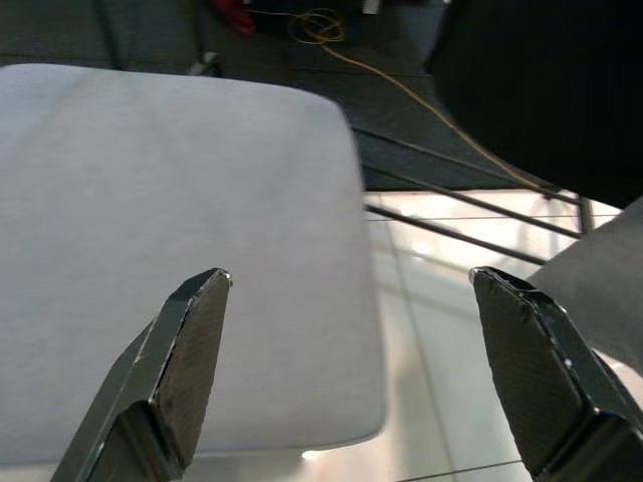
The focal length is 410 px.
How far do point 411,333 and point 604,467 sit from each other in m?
0.86

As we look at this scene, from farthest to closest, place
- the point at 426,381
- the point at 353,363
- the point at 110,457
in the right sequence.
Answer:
1. the point at 426,381
2. the point at 353,363
3. the point at 110,457

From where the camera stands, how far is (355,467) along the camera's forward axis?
2.463 ft

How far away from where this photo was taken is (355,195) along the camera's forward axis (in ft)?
1.89

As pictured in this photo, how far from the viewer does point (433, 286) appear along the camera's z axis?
0.96 meters

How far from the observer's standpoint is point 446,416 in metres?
0.81

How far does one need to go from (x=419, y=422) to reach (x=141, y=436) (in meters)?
0.83

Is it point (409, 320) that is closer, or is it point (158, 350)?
point (158, 350)

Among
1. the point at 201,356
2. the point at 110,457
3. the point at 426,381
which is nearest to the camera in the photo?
the point at 110,457

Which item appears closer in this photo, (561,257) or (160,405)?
(160,405)

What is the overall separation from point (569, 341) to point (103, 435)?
3.18 inches

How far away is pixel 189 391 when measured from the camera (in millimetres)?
80

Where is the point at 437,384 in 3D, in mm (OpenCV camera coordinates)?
(241, 298, 842)

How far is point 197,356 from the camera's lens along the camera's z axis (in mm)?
85

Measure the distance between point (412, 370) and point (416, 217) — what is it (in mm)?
397

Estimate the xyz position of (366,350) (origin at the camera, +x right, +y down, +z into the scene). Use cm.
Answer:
(5.3, 12.8, 47.2)

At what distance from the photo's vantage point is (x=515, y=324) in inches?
3.48

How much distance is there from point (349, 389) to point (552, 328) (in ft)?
1.32

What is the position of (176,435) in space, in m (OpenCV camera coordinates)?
(-0.026, 0.035, 0.074)

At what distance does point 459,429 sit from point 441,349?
15.7 cm

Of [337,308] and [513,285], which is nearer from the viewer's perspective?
[513,285]

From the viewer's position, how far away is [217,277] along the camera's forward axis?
101mm

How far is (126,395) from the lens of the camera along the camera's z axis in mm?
67
